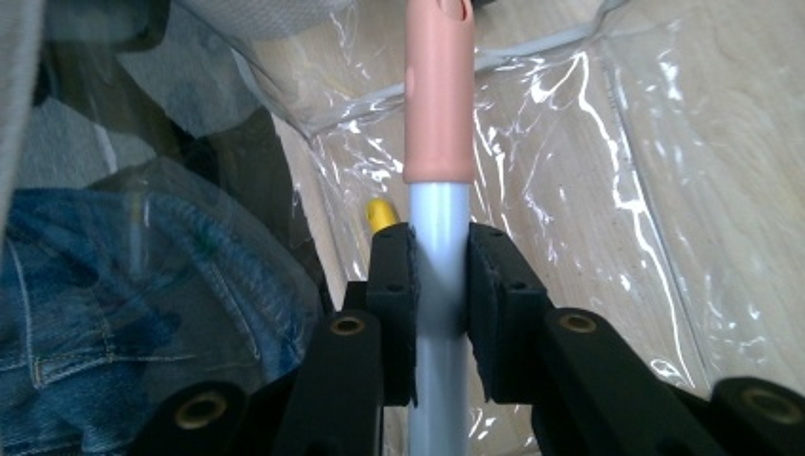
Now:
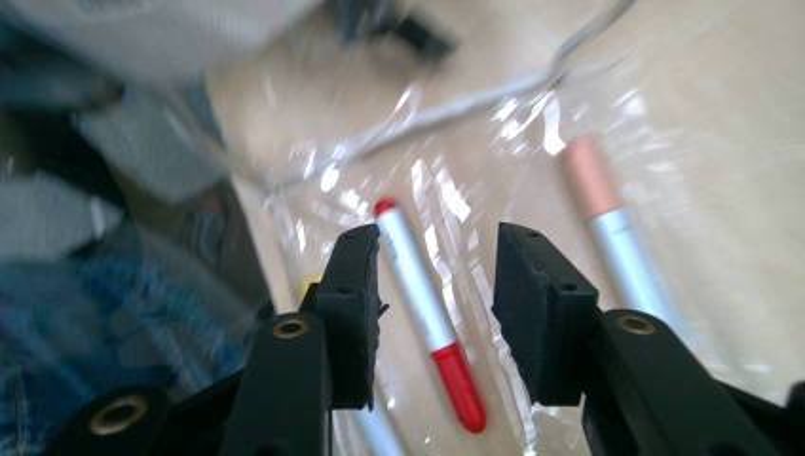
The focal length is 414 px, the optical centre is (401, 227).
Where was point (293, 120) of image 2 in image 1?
[333, 65]
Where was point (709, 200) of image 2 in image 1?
[725, 164]
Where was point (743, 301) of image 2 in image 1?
[743, 258]
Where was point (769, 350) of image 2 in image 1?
[759, 302]
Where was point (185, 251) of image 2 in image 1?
[218, 188]
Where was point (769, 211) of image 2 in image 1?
[780, 178]
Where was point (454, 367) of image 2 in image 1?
hidden
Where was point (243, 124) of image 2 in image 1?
[284, 66]
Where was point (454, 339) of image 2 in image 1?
hidden
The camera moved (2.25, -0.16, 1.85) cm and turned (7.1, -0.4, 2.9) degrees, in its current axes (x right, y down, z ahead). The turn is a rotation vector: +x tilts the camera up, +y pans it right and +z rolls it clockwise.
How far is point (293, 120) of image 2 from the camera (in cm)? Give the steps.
In image 1: (333, 65)
Lens distortion: small
Without the rotation = (333, 65) rotated by (-7.1, 0.4, -2.9) degrees = (332, 125)
Shift in x = 332 − 293 = 39 px
Pixels from centre = 332 − 401 = -69 px
Depth = (focal length × move right − pixels from centre × move ahead) ÷ shift = (414 × 2.25 − (-69) × 1.85) ÷ 39 = (931.5 − (-127.65)) ÷ 39 = 1059.15 ÷ 39 = 27.2 cm
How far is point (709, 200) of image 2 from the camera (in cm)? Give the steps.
In image 1: (725, 164)
Lens distortion: small
Without the rotation = (725, 164) rotated by (-7.1, 0.4, -2.9) degrees = (723, 199)
Shift in x = 723 − 709 = 14 px
Pixels from centre = 723 − 401 = 322 px
Depth = (focal length × move right − pixels from centre × move ahead) ÷ shift = (414 × 2.25 − 322 × 1.85) ÷ 14 = (931.5 − 595.7) ÷ 14 = 335.8 ÷ 14 = 24.0 cm
